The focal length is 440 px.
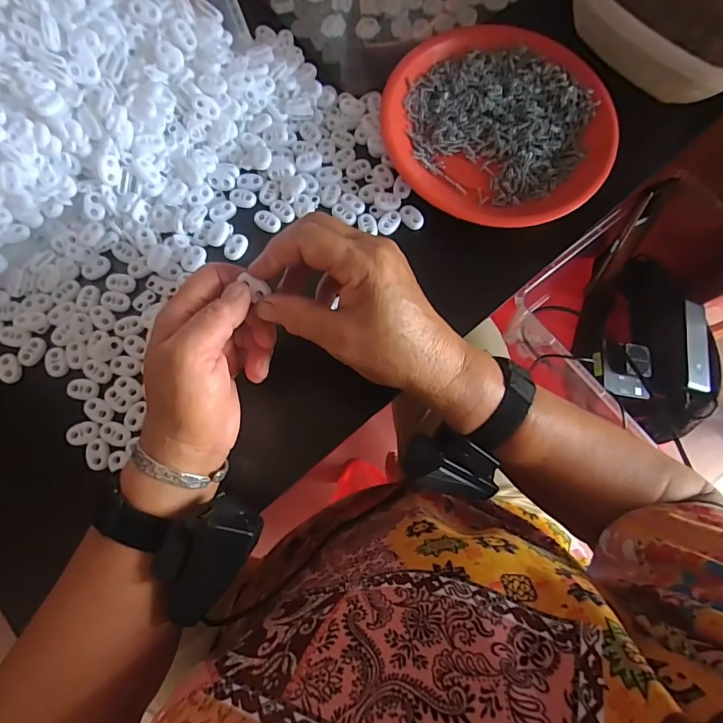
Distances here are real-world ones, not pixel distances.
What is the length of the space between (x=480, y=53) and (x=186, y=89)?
0.835 ft

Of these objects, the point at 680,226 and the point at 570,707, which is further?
the point at 680,226

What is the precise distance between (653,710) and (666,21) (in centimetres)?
57.2

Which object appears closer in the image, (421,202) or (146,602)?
(146,602)

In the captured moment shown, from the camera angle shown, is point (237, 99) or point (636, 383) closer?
point (237, 99)

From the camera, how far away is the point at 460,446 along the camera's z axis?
282mm

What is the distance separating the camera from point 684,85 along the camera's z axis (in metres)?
0.359

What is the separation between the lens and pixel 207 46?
1.151 ft

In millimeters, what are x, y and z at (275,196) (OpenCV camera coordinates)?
(-72, -138, 369)

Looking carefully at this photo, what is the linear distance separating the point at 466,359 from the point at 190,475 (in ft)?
0.573

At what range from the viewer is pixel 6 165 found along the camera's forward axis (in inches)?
12.22

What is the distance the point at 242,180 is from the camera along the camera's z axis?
371 mm

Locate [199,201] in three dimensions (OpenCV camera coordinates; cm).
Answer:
(-13.4, -13.2, 36.2)

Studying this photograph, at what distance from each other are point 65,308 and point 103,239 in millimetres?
62

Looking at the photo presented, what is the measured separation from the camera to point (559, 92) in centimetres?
38.1

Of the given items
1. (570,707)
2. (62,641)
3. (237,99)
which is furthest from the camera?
(237,99)

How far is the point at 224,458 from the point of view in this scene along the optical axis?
278mm

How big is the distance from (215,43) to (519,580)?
1.423ft

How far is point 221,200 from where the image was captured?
367 millimetres

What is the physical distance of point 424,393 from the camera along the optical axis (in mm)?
264

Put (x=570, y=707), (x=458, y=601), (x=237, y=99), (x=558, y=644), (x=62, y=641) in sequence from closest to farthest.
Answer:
(x=570, y=707) → (x=558, y=644) → (x=458, y=601) → (x=62, y=641) → (x=237, y=99)

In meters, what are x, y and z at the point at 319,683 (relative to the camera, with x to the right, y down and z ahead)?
(-0.019, 0.143, 0.194)

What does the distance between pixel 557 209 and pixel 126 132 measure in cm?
33.9
